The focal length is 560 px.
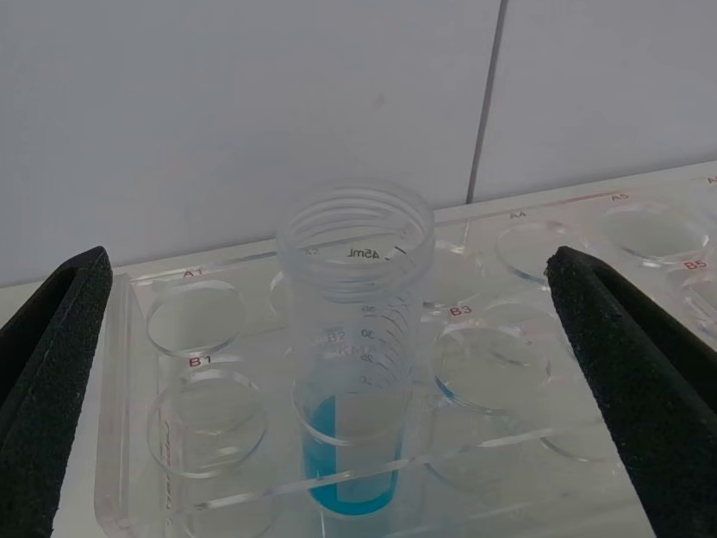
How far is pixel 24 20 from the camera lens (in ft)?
0.651

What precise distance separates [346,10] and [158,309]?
0.502 ft

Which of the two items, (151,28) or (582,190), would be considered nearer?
(151,28)

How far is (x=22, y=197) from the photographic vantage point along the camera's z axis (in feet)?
0.800

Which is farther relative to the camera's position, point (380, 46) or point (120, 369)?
point (380, 46)

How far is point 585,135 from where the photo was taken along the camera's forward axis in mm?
327

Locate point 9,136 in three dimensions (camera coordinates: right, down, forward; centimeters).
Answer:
(-15.2, -5.8, 22.4)

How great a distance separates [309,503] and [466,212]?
0.194 meters

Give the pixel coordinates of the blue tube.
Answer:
[353, 378]

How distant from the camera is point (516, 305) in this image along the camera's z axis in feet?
0.567

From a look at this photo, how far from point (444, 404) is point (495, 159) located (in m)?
0.197

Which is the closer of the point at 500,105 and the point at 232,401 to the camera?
the point at 232,401

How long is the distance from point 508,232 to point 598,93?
159mm

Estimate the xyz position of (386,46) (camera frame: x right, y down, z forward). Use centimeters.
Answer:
(1.2, -10.0, 25.5)

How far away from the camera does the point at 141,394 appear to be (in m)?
0.144

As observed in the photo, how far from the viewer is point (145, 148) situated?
249 mm

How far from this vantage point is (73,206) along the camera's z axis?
0.839 ft

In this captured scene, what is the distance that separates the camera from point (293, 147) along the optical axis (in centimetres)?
27.4
